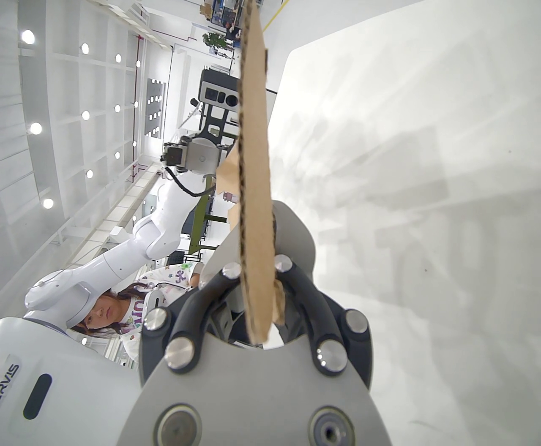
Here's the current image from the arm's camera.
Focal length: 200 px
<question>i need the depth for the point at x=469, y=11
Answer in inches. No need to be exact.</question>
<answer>5 inches</answer>
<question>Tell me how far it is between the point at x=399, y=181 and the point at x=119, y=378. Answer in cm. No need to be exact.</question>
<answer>61 centimeters</answer>
